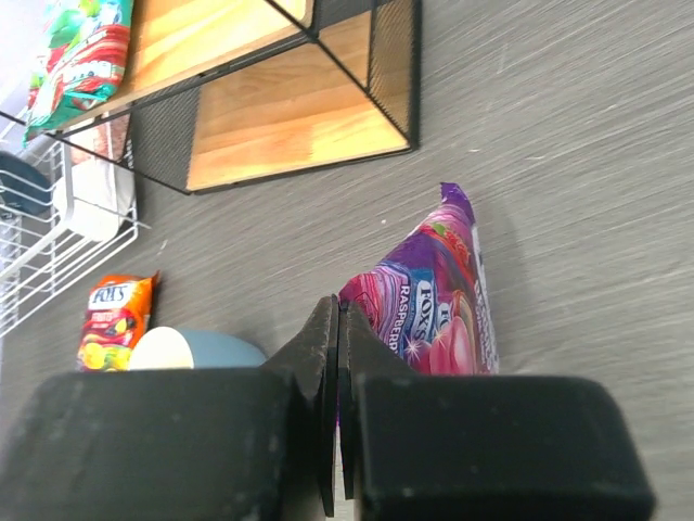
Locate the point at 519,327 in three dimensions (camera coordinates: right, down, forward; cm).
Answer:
(12.2, 4.8, 30.0)

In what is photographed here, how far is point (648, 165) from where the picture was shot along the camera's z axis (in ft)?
0.91

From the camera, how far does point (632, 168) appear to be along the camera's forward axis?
282mm

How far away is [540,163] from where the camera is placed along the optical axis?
31.3cm

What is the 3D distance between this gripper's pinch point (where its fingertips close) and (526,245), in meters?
0.21

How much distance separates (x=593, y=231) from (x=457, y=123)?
13.9 centimetres

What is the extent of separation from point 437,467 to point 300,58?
0.47 metres

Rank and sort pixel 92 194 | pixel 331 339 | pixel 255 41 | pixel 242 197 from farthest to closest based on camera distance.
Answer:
pixel 92 194 > pixel 242 197 > pixel 255 41 > pixel 331 339

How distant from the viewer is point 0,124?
2.519 feet

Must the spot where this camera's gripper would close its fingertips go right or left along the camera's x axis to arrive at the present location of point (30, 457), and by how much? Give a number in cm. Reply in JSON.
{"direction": "left", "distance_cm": 2.0}

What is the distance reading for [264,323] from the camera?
421 mm

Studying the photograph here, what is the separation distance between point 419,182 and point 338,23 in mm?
195

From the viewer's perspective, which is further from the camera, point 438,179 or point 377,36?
point 377,36

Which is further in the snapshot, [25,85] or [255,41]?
[25,85]

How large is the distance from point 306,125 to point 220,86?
0.15 meters

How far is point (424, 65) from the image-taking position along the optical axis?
0.38m

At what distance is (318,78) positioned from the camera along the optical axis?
1.389 feet

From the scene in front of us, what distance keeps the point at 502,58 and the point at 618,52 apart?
82 mm

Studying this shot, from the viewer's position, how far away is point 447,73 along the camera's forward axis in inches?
14.45

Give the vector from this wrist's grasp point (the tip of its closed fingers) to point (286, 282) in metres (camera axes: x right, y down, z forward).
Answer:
(-0.058, 0.004, 0.266)

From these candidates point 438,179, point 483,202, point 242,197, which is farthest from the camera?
point 242,197

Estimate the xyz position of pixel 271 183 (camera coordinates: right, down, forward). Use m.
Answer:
(-0.082, -0.081, 0.453)

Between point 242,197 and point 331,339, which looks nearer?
point 331,339

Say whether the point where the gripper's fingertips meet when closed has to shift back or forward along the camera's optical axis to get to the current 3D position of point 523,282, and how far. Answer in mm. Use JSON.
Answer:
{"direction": "forward", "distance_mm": 155}

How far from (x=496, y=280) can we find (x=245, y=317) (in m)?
0.25

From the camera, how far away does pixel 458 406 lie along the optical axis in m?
0.03

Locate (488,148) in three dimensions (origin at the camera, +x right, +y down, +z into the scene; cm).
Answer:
(11.1, -8.9, 33.6)
